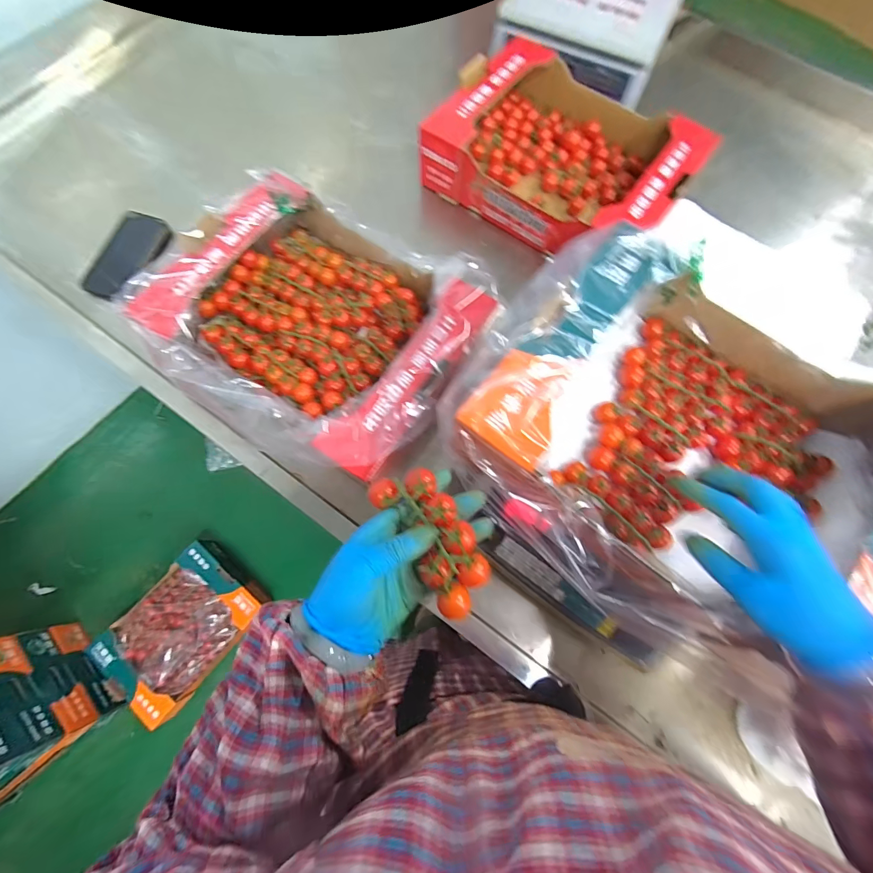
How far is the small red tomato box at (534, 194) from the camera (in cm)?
66.1
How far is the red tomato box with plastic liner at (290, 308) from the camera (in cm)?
54.0
